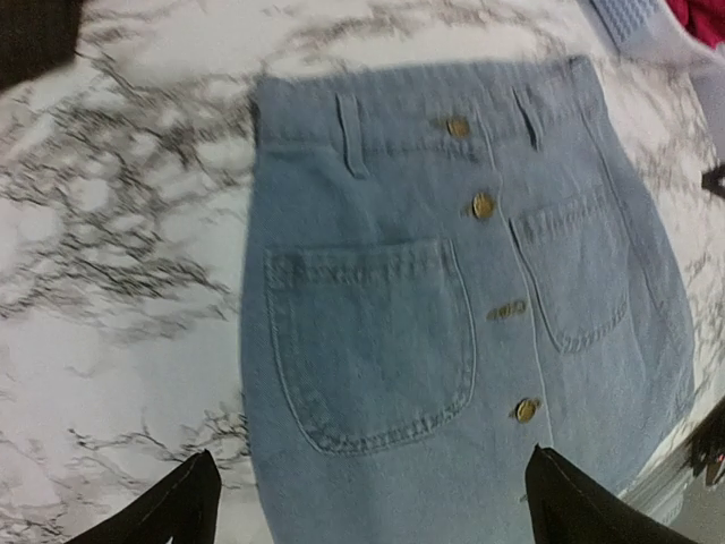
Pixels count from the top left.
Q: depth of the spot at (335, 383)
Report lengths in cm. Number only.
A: 22.4
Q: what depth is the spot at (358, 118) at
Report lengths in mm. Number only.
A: 243
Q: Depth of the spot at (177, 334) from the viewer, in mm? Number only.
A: 200
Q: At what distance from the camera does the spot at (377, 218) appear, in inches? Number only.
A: 9.4
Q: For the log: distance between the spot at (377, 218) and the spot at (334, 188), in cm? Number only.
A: 3.3
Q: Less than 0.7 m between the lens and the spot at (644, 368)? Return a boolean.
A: true
